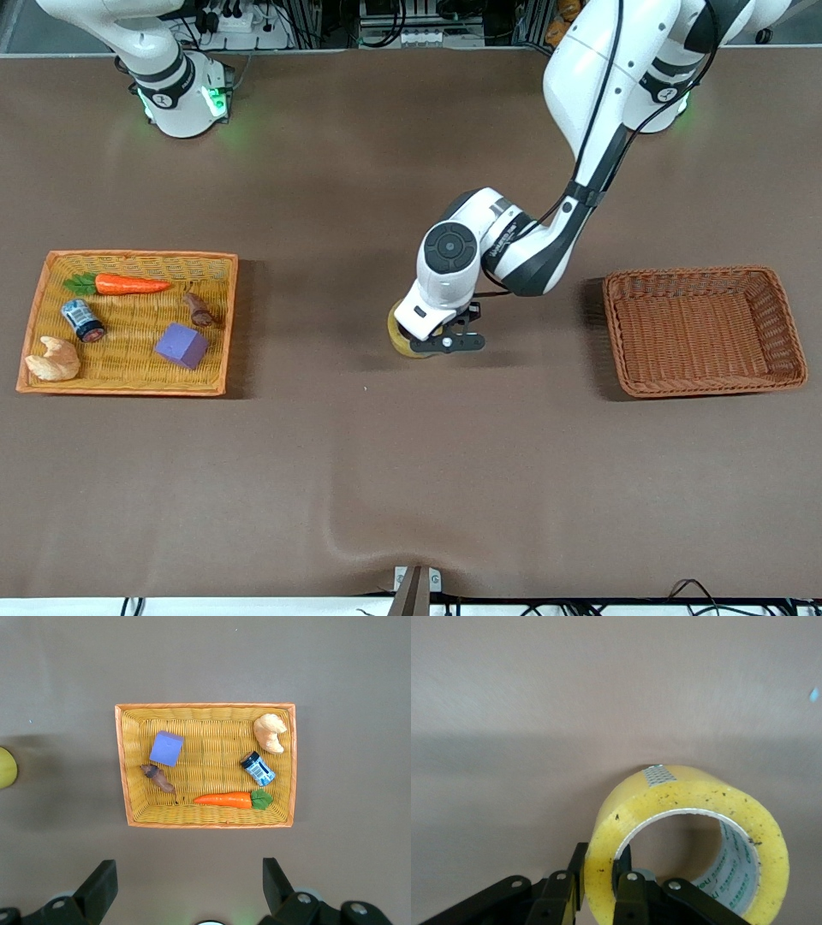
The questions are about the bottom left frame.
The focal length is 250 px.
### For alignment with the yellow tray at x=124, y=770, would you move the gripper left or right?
left

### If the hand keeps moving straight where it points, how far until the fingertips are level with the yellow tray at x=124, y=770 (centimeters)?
40.1

